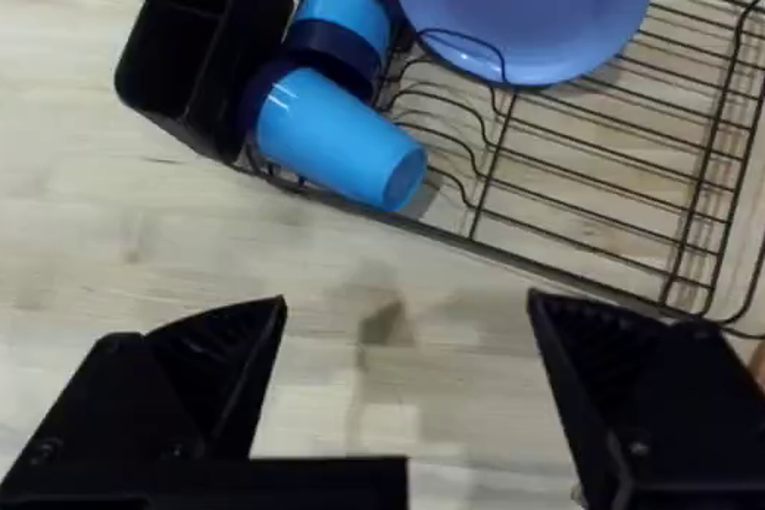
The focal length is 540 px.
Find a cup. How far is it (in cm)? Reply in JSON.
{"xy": [322, 134], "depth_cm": 35.6}
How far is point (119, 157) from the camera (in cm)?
46.6
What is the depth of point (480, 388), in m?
0.432
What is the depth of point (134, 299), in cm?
44.9
